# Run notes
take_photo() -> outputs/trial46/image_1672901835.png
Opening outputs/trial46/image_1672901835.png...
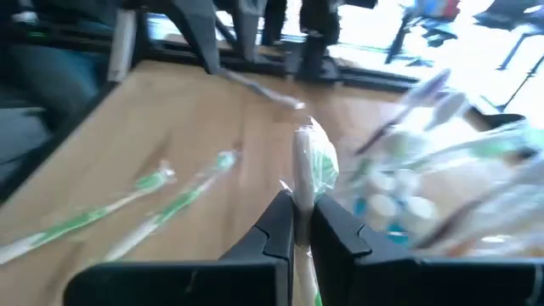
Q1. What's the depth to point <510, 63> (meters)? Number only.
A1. 3.023

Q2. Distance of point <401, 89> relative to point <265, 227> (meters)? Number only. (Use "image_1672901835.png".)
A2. 0.643

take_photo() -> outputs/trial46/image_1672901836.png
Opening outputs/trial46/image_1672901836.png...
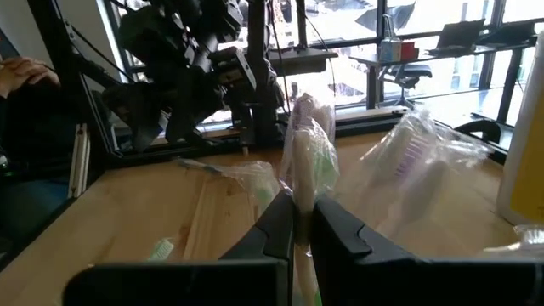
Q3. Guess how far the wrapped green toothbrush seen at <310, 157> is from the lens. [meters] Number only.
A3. 0.098

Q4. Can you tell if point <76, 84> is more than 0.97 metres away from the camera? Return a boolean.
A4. false

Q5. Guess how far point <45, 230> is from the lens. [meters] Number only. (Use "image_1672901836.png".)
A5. 0.404

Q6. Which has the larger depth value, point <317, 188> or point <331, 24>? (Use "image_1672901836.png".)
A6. point <331, 24>

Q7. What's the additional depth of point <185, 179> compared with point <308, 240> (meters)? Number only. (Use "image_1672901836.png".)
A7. 0.422

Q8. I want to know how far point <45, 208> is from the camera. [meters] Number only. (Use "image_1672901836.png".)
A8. 0.565

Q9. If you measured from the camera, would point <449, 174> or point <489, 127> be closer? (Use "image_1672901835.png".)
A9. point <449, 174>

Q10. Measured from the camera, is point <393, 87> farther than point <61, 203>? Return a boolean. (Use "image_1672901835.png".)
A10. true

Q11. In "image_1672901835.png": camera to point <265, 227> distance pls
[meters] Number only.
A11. 0.073

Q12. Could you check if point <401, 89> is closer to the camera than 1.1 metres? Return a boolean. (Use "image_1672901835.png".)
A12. true

